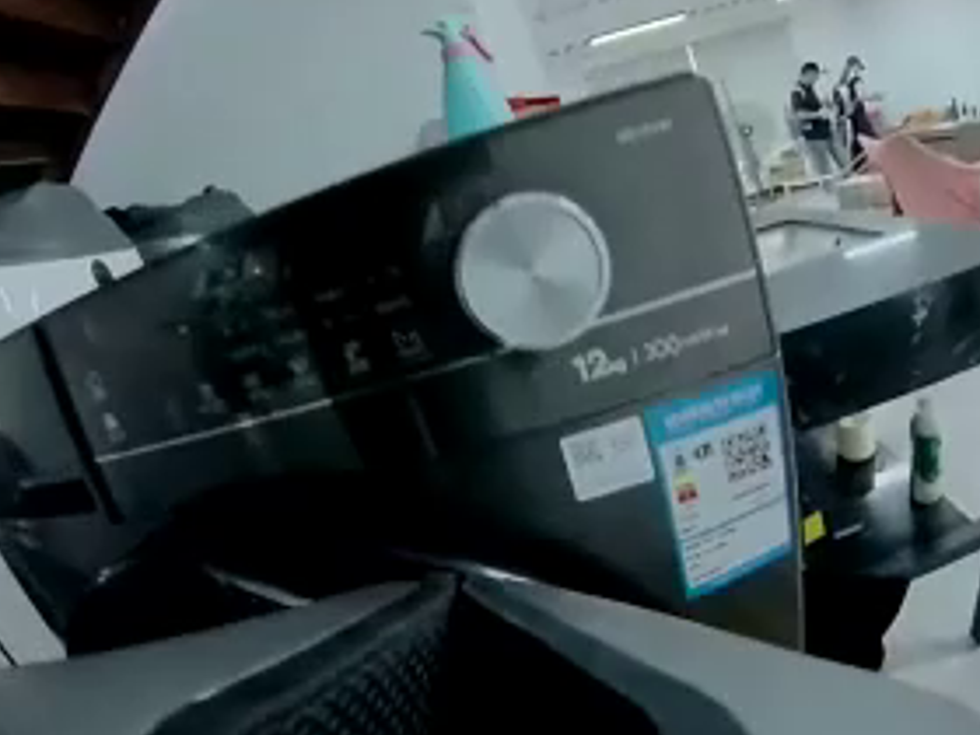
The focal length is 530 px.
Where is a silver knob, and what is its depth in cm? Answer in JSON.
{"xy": [533, 267], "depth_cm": 21.4}
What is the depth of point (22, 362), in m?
0.279
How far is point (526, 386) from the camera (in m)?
0.238
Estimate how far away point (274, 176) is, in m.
1.669
